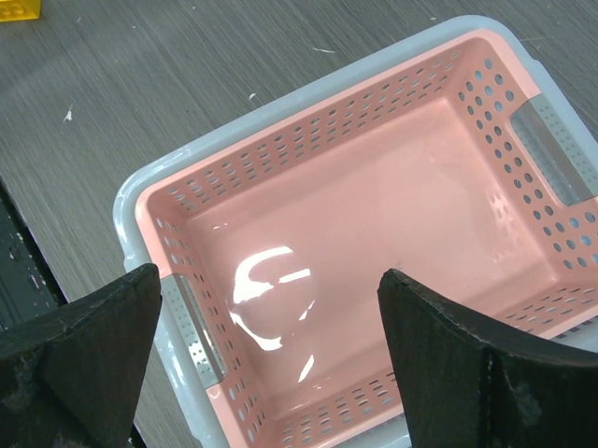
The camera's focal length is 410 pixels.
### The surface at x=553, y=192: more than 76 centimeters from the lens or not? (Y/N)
N

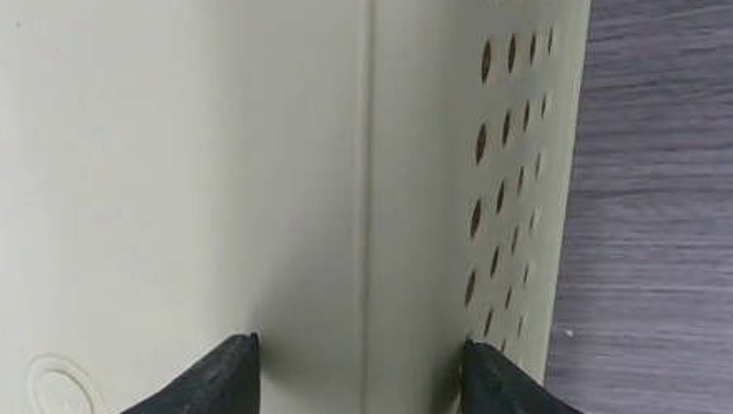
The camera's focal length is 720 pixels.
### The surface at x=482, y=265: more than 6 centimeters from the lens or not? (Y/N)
Y

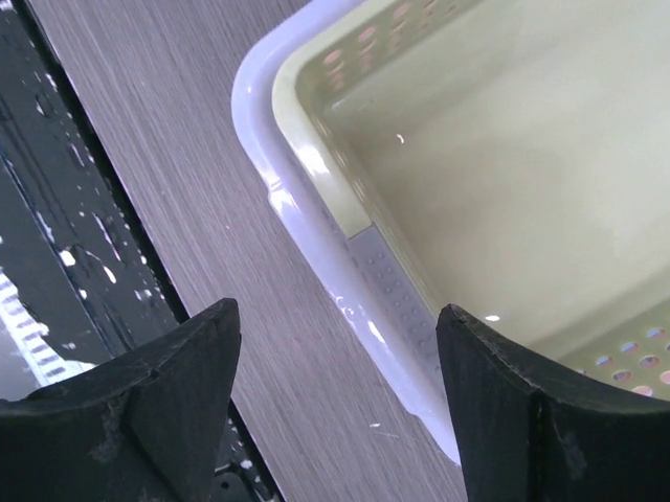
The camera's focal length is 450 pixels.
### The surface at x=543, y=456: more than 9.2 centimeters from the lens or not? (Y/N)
N

